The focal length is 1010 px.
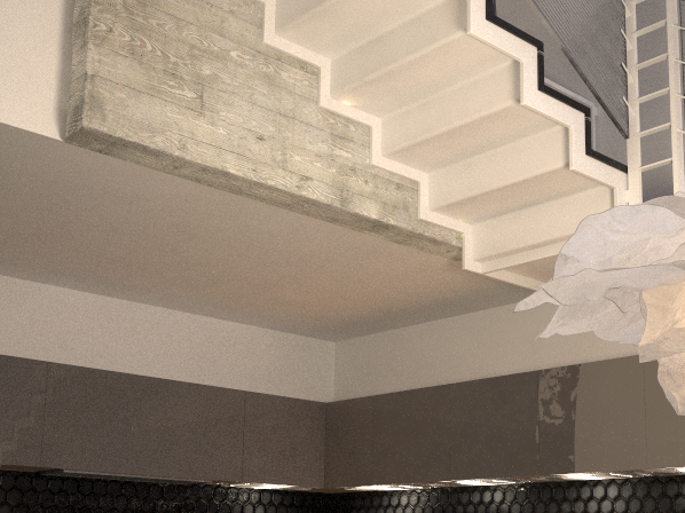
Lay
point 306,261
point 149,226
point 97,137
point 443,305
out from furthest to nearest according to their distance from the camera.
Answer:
point 443,305, point 306,261, point 149,226, point 97,137

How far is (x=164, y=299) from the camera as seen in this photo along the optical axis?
228 inches

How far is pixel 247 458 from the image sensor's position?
226 inches

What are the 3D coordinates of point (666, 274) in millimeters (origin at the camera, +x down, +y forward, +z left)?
(29, 1656, -530)

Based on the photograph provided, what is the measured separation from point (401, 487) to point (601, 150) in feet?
7.15

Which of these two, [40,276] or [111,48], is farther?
[40,276]

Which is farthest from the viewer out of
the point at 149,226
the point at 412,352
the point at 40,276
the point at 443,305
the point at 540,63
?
the point at 412,352

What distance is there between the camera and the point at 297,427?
601 cm

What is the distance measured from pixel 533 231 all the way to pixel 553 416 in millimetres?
999

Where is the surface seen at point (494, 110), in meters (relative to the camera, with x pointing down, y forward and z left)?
(-0.56, 3.97, -0.58)

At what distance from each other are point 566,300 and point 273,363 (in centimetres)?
482

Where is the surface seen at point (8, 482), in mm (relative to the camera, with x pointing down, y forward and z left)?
(1156, 5140, 1709)

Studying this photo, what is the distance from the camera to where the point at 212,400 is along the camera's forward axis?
566 centimetres

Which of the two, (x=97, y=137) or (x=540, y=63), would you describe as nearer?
(x=97, y=137)

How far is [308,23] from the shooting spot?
4.07 meters

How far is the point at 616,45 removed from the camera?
13.8 feet

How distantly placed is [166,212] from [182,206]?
0.37 ft

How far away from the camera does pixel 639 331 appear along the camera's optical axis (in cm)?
211

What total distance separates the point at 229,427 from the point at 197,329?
0.72 m

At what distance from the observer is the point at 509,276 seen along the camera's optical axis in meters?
4.86

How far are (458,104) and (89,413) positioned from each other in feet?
8.10

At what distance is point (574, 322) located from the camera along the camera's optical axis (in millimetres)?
1930

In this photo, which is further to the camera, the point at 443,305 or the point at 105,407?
the point at 443,305
